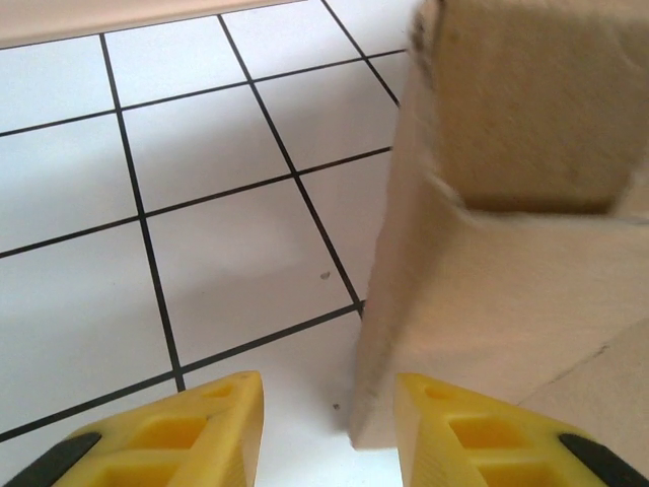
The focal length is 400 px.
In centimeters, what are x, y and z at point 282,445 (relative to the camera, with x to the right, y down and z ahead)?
(-1.9, 9.3, 18.5)

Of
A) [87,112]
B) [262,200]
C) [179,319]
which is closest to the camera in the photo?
[179,319]

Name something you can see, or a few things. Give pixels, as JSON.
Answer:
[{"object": "box", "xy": [507, 254]}]

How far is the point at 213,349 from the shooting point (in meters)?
0.21

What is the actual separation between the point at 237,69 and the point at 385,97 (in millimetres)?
120

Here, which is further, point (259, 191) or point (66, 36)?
point (66, 36)

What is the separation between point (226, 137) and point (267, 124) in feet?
0.10

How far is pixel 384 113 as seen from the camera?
30.4 cm

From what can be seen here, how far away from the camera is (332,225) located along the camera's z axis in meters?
0.25

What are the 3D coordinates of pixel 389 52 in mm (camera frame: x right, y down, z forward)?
(58, -167, 344)

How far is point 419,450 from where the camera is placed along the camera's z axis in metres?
0.07

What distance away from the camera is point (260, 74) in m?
0.32

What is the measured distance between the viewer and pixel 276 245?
24.0 cm

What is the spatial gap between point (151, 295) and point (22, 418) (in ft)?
0.26

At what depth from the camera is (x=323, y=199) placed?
259 mm

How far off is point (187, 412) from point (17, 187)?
254mm

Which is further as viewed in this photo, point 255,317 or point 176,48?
point 176,48

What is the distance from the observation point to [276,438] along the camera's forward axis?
18.6 cm
